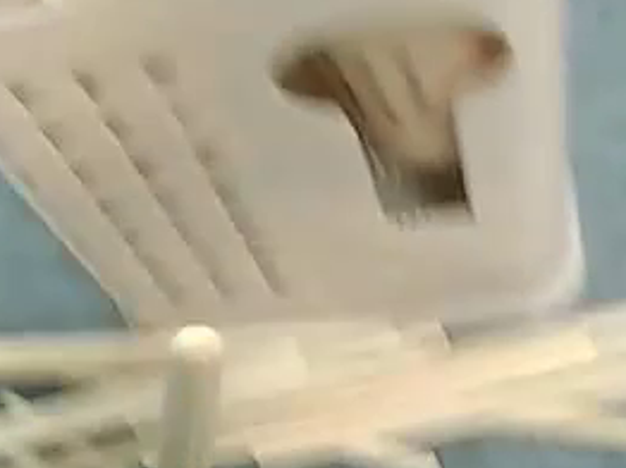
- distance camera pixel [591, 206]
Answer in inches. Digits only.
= 13.1
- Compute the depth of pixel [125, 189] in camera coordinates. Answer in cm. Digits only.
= 26.5
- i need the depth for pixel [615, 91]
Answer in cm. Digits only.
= 35.2
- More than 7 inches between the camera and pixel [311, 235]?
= yes
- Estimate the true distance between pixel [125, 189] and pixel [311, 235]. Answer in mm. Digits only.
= 51
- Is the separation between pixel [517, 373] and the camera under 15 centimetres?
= no
